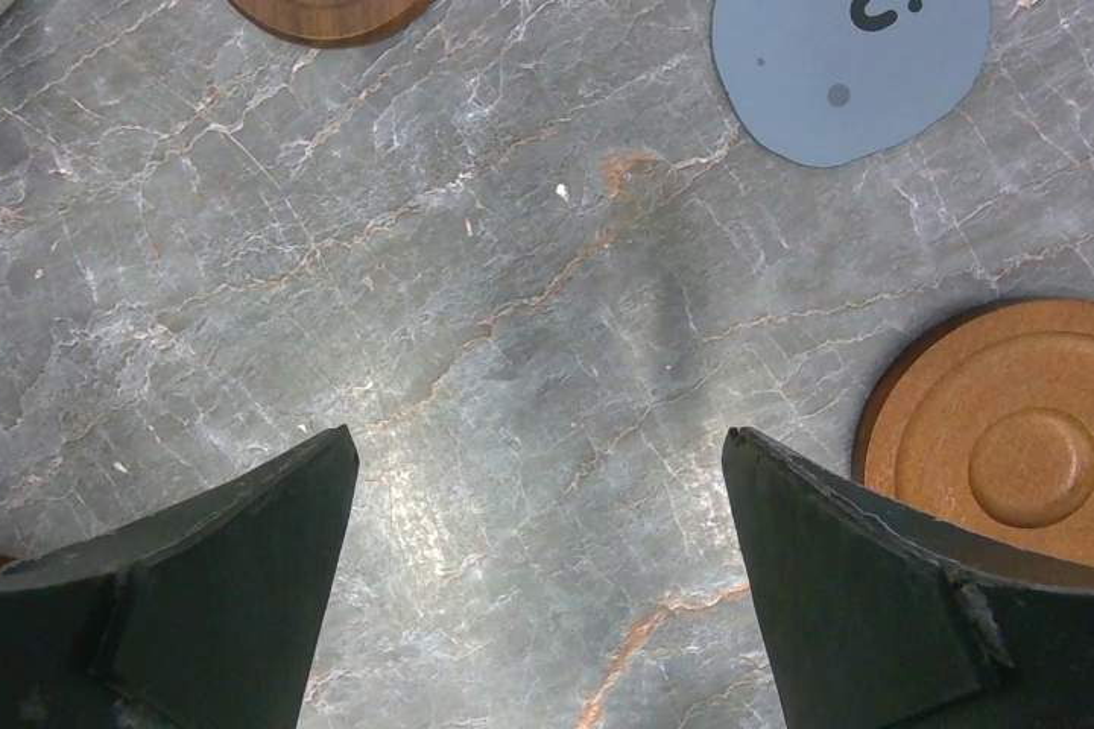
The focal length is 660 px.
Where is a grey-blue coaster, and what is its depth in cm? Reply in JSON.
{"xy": [844, 72], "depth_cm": 20.3}
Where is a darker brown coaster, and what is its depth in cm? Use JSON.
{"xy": [1023, 433], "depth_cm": 21.1}
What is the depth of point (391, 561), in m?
0.240
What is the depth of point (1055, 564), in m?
0.075
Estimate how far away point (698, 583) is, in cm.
23.3
